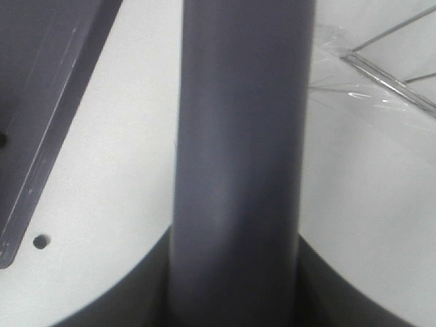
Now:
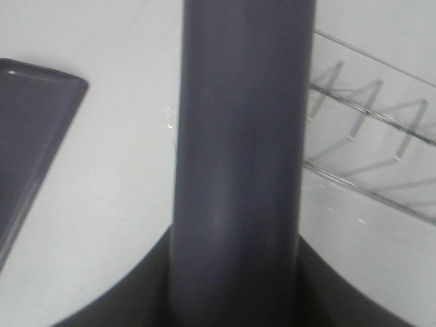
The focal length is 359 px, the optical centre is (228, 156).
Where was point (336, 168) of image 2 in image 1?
out of view
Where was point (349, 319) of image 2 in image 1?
on the gripper
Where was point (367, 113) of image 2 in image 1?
out of view
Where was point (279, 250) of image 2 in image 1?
on the gripper
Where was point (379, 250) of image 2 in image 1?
out of view
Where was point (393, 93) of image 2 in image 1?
out of view
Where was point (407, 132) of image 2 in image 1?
out of view
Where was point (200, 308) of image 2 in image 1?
moved
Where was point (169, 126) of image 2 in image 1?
hidden
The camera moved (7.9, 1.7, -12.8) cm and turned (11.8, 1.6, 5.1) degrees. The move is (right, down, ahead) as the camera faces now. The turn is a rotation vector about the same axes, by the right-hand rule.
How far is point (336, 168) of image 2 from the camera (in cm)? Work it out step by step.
Match in image 1: out of view, so can't triangulate
Depth ≈ 37.9 cm
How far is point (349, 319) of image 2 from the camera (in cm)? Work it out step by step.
Match in image 1: it moves with the camera, so can't triangulate
Depth ≈ 6.8 cm
